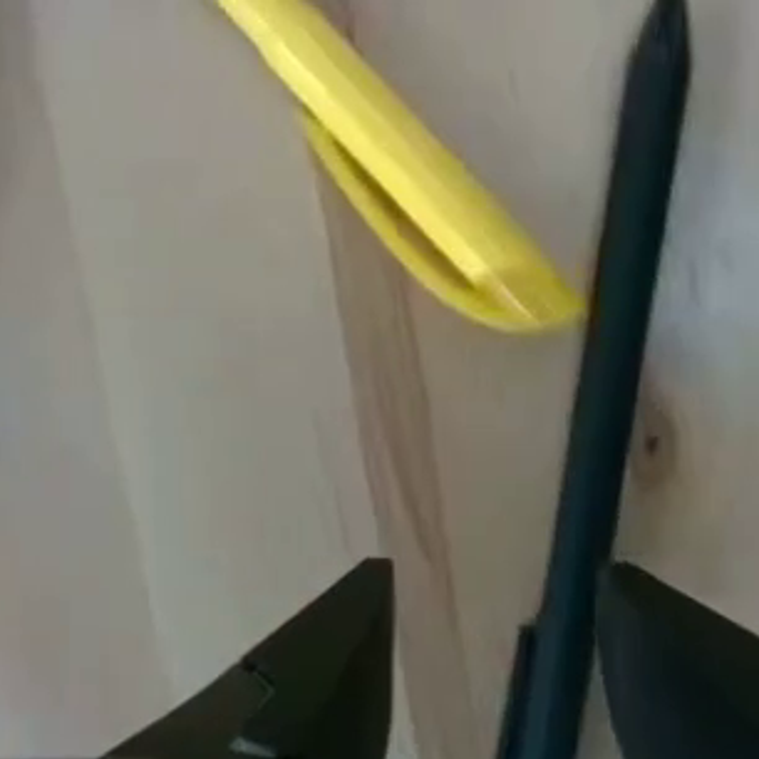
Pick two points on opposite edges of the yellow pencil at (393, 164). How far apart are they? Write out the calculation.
True size ≈ 1.7 cm
Endpoints: (351, 204), (431, 130)
Size in pixels = √((431 - 351)² + (204 - 130)²) = 109 px
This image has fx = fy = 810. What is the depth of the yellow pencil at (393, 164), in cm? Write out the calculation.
Distance from the camera = focal length · true size / size in pixels = 810 · 1.7 / 109 = 12.6 cm
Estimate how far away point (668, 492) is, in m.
0.136
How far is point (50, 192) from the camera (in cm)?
14.3
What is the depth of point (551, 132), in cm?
13.1
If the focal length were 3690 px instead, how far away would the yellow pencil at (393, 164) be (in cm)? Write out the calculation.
Distance from the camera = focal length · true size / size in pixels = 3690 · 1.7 / 109 = 57.6 cm
